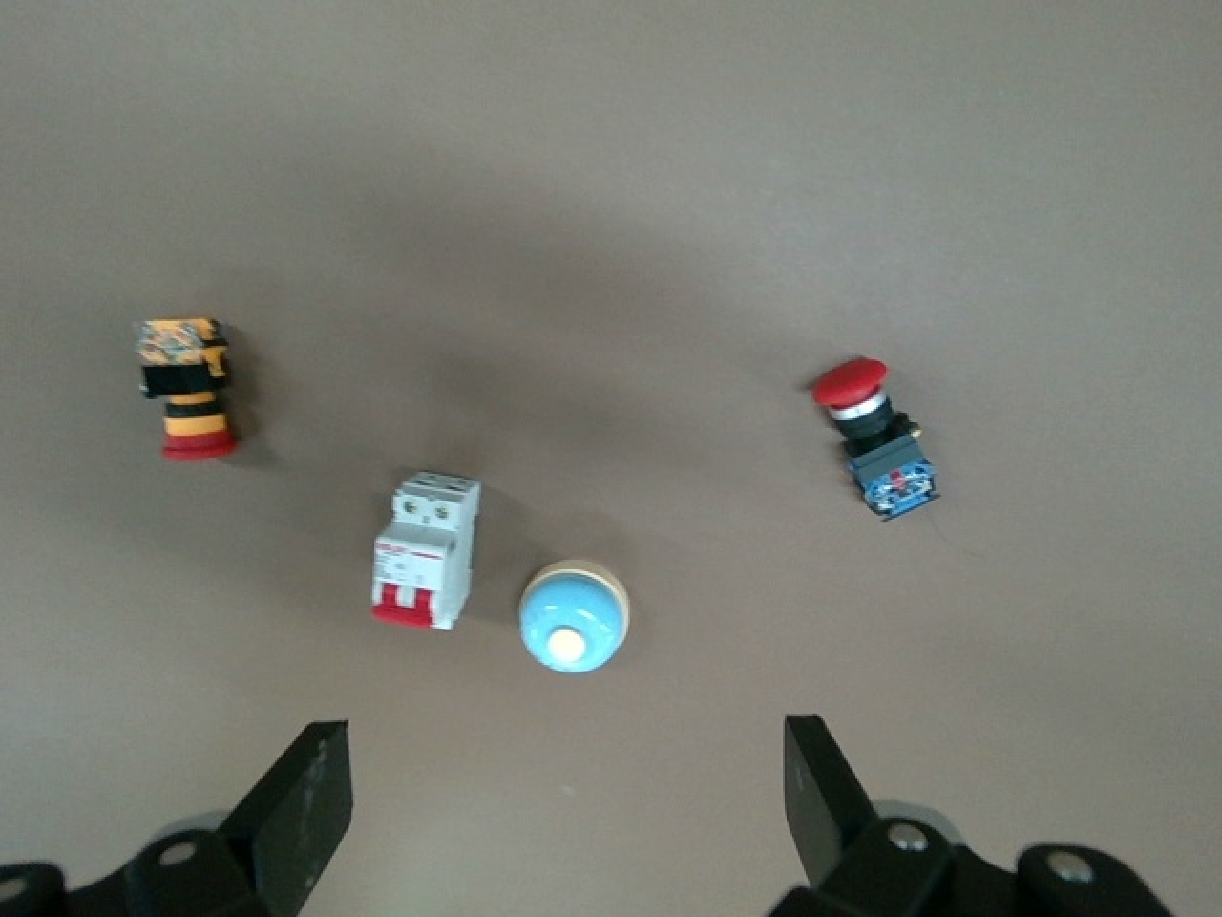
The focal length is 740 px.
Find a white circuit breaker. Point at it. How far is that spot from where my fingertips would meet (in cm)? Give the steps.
Where the fingertips would meet: pixel (566, 730), depth ≈ 16.4 cm
White circuit breaker: pixel (426, 545), depth ≈ 37.2 cm
Forward = object depth − fingertip depth = 37.2 − 16.4 = 20.8 cm
Right of the fingertips ≈ -8.4 cm
Down from the fingertips ≈ -1.7 cm
Total distance = √(forward² + right² + down²) = √(20.8² + (-8.4)² + (-1.7)²) = 22.5 cm
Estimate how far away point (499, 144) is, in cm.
37.0
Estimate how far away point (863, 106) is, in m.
0.350
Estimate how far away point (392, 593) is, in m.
0.377
